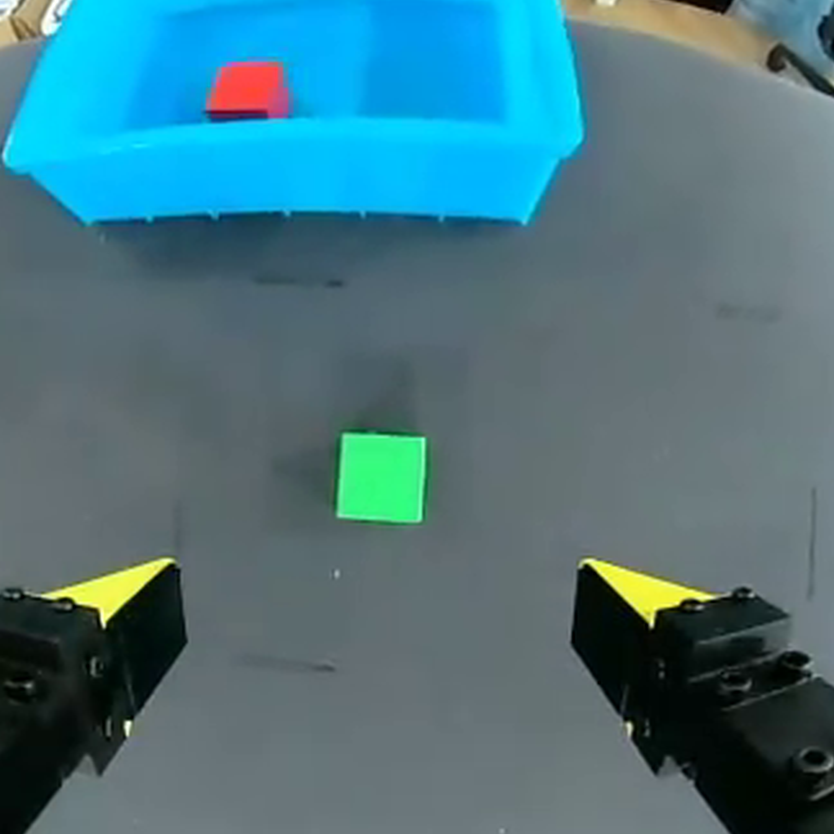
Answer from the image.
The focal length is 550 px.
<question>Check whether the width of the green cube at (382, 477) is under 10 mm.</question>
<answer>No</answer>
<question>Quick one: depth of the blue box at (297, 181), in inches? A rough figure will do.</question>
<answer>8</answer>
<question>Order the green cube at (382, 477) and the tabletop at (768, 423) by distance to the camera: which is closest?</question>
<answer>green cube</answer>
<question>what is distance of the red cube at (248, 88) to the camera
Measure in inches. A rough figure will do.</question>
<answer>8</answer>
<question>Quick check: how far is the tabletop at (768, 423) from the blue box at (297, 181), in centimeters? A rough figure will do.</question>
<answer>23</answer>
